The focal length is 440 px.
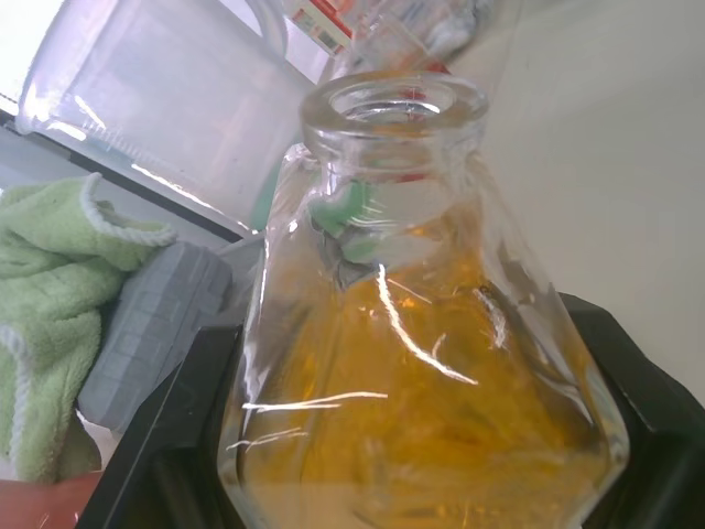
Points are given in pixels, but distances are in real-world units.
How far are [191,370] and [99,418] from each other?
8.41 inches

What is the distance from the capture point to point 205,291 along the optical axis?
0.27 meters

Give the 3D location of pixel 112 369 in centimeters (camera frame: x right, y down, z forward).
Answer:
(-13.6, 6.0, 24.5)

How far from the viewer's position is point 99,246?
0.854 ft

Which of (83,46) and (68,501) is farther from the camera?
(83,46)

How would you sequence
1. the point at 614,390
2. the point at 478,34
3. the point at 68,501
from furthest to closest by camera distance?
the point at 478,34 > the point at 68,501 > the point at 614,390

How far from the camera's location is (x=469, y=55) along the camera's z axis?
1.245ft

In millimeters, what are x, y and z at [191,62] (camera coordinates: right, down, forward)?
(-147, -184, 392)

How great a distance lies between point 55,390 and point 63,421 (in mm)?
20

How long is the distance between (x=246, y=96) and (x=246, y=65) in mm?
30

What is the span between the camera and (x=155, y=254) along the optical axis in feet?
0.90

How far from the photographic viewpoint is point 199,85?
1.329 feet

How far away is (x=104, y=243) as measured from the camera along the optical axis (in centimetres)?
25.8

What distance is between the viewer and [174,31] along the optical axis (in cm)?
37.7

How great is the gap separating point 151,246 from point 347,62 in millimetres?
216

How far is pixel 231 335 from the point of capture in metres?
0.07

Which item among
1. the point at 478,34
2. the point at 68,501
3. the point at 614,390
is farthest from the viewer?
the point at 478,34

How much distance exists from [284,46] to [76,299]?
26.6 centimetres

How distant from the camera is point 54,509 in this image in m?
0.21

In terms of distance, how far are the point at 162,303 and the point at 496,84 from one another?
0.29 metres

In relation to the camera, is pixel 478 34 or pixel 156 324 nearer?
pixel 156 324

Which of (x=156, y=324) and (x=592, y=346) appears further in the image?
(x=156, y=324)

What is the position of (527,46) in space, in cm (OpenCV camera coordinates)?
(13.2, -16.5, 32.5)
